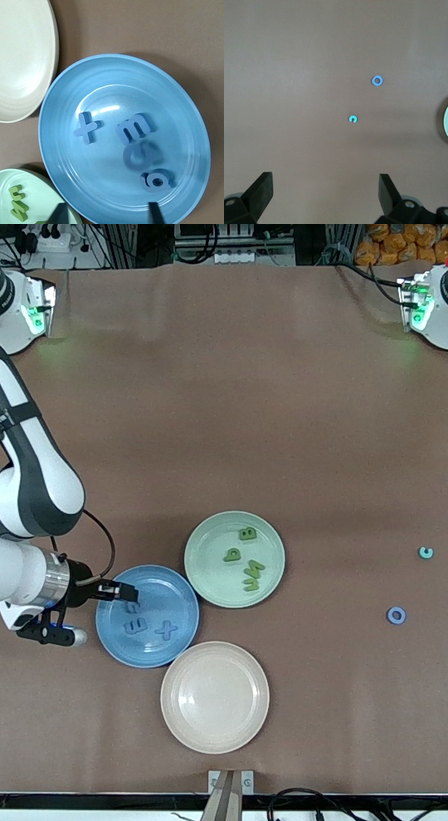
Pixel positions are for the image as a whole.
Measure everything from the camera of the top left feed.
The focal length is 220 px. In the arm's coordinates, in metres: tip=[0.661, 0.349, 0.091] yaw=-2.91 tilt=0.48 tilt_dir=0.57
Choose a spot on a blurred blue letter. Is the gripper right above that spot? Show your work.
Blurred blue letter: pixel (138, 156)
Going straight down, the gripper lands at: (143, 169)
Gap right in the image ≈ -0.005 m
Gap up in the image ≈ 0.014 m
Image right, in the arm's axes = (cos(yaw), sin(yaw)) = (cos(-2.91), sin(-2.91)) = (-0.973, -0.230)
Image up, in the arm's axes = (-sin(yaw), cos(yaw)) = (0.230, -0.973)
Move = gap right · image right + gap up · image up = -0.005 · (-0.973, -0.230) + 0.014 · (0.230, -0.973) = (0.008, -0.012) m
Goal = tip + move = (0.661, 0.349) + (0.008, -0.012) = (0.669, 0.337) m
Length of the move = √(0.008² + (-0.012)²) = 0.014 m
Lined up (within 0.02 m)? 0.014 < 0.02, so yes
